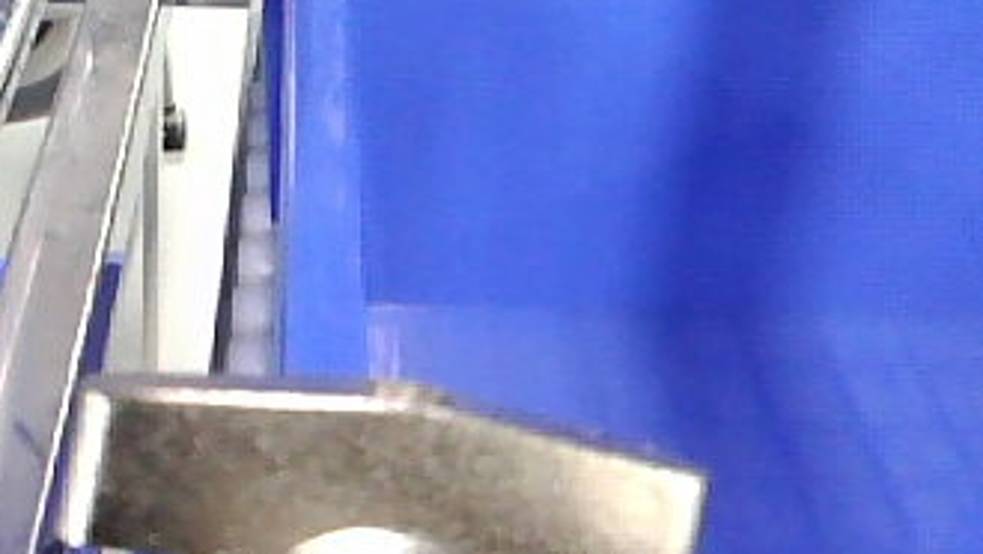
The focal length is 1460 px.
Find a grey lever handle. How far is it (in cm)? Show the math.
Pixel: (210, 472)
Endpoints: (73, 443), (699, 525)
Apparent span = sqrt((699 - 73)^2 + (525 - 443)^2) = 631 px
Real span: about 4.9 cm
Depth = focal length * real span / apparent span = 1460 * 4.9 / 631 = 11.3 cm
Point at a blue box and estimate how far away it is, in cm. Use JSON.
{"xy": [838, 204], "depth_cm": 51.8}
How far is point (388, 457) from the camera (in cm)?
11.3
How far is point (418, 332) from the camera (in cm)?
56.0
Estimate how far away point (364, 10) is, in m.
0.488
